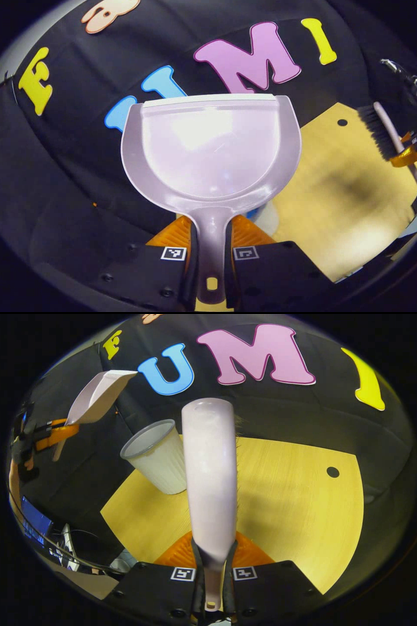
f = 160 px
[request] Estimate the distance that separates the desktop at (338, 189) and the point at (328, 179). Give it in inches.
[reply] approx 2.0 inches
[request] how far away is the point at (237, 166) from the point at (173, 248)
Give it in inches.
[reply] roughly 4.2 inches
[request] Which is more close to camera, the desktop at (338, 189) or the point at (179, 166)?
[reply] The point at (179, 166) is in front.
[request] What's the camera depth reading for the point at (258, 130)? Give it in inches.
[reply] 6.2 inches, roughly.
[request] Check which of the point at (264, 138) and the point at (173, 248) is farther from the camera.
[reply] The point at (264, 138) is more distant.
[request] Where along the depth axis is the point at (237, 166), counting from the camera? Give it in inches.
[reply] It's 6.1 inches away.
